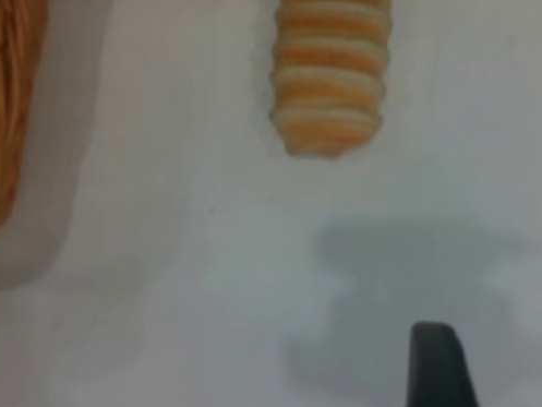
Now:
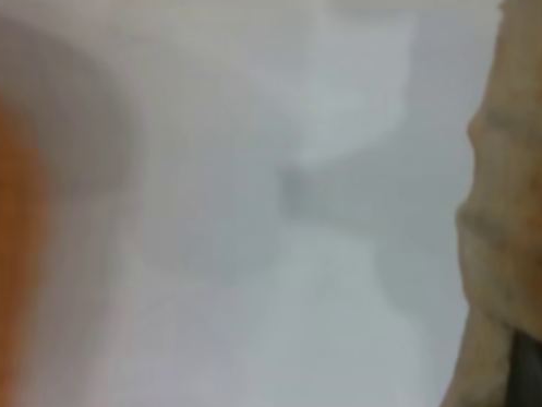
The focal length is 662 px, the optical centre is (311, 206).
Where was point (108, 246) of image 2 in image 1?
[90, 76]
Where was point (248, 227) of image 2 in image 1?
[189, 52]
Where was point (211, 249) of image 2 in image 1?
[164, 71]
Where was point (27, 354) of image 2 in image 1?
[32, 167]
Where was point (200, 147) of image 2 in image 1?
out of view
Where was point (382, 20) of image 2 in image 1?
out of view
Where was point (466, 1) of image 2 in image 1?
out of view
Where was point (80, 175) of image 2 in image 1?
[68, 26]
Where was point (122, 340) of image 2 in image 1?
[104, 149]
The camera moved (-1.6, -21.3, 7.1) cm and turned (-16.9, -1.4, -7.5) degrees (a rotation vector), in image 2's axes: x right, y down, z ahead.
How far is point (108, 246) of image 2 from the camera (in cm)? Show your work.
In image 1: (90, 76)
Lens distortion: small
With the camera's turn undone = (90, 76) rotated by (16.9, 1.4, 7.5) degrees = (118, -175)
Shift in y = -175 - 246 = -421 px
Pixels from centre = -175 - 206 = -381 px
Depth = (focal length * move down - pixels from centre * move ahead) / shift = (662 * (-21.3) - (-381) * 7.1) / (-421) = (-14100.6 - (-2705.1)) / (-421) = -11395.5 / (-421) = 27.1 cm
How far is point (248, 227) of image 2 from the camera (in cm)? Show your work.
In image 1: (189, 52)
Lens distortion: small
With the camera's turn undone = (189, 52) rotated by (16.9, 1.4, 7.5) degrees = (229, -191)
Shift in y = -191 - 227 = -418 px
Pixels from centre = -191 - 206 = -397 px
Depth = (focal length * move down - pixels from centre * move ahead) / shift = (662 * (-21.3) - (-397) * 7.1) / (-418) = (-14100.6 - (-2818.7)) / (-418) = -11281.9 / (-418) = 27.0 cm
